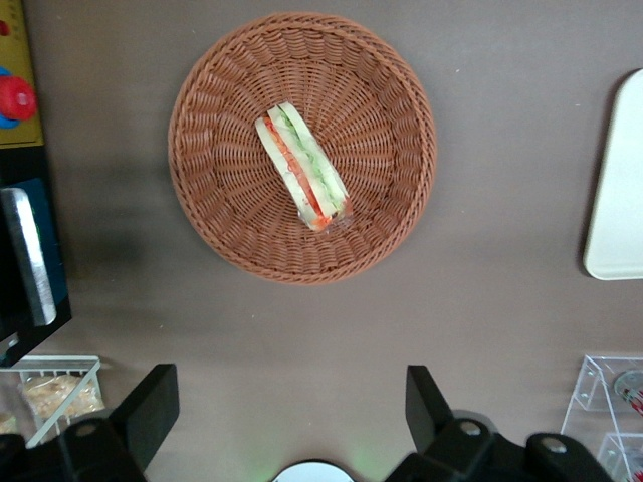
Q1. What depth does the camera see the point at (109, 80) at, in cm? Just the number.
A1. 44.6

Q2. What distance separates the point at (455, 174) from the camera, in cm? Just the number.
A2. 48.5

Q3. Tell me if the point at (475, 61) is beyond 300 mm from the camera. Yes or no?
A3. Yes

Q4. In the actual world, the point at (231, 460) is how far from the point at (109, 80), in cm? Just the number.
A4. 59.8

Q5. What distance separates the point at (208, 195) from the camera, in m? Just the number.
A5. 0.468

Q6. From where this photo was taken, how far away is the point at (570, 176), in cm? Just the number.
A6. 48.6

